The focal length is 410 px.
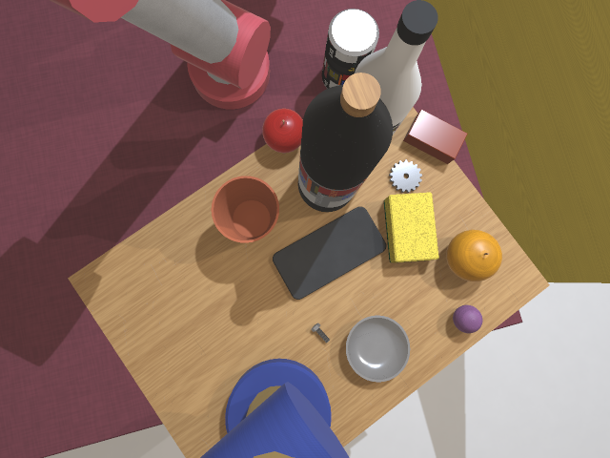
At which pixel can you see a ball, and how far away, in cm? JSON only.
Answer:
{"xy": [467, 319], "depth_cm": 57.3}

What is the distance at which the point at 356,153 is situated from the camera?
1.223 feet

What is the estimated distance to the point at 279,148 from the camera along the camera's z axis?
0.593m

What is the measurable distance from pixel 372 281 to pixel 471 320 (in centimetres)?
14.6

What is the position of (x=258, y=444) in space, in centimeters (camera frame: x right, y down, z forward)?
(-4.1, 19.3, 37.0)

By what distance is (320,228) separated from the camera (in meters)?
0.612

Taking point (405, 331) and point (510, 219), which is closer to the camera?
point (405, 331)

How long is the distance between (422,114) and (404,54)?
260mm

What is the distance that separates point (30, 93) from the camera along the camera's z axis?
2.067ft

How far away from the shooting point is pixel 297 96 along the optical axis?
645mm

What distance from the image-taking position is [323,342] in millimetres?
600

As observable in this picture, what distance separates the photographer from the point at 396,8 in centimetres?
66.9

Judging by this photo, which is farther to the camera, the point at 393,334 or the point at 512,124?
the point at 512,124

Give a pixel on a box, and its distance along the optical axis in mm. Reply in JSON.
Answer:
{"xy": [435, 136], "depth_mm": 613}

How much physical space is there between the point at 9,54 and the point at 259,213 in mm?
460

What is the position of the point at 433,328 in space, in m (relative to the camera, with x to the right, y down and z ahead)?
(0.189, 0.147, 0.608)

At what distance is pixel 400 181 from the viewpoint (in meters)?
0.626

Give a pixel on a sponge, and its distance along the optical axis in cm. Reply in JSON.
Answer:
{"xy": [411, 227], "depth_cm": 58.7}

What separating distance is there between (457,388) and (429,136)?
1.124 m

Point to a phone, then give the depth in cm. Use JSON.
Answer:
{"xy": [329, 252], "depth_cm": 60.8}

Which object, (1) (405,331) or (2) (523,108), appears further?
(2) (523,108)
